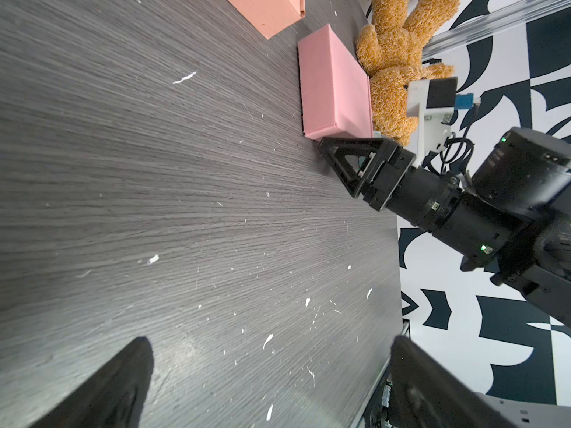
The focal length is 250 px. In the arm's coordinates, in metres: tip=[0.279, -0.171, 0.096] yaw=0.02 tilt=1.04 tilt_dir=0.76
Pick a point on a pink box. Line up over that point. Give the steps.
Pink box: pixel (336, 105)
Going straight down, the gripper lands at: (152, 317)
Offset right in the picture ≈ 0.173 m
Offset up in the picture ≈ 0.188 m
Picture right, in the arm's axes = (cos(yaw), sin(yaw)) = (cos(0.02), sin(0.02)) = (1.000, 0.020)
Picture up, in the arm's axes = (-sin(yaw), cos(yaw)) = (-0.020, 1.000)
Move = offset right × picture right + offset up × picture up = 0.173 × (1.000, 0.020) + 0.188 × (-0.020, 1.000) = (0.169, 0.191) m
Goal = tip + move = (0.279, -0.171) + (0.169, 0.191) = (0.448, 0.020) m
Length of the move = √(0.169² + 0.191²) = 0.255 m
Lined up to begin with (within 0.02 m)? 0.255 ≥ 0.02, so no
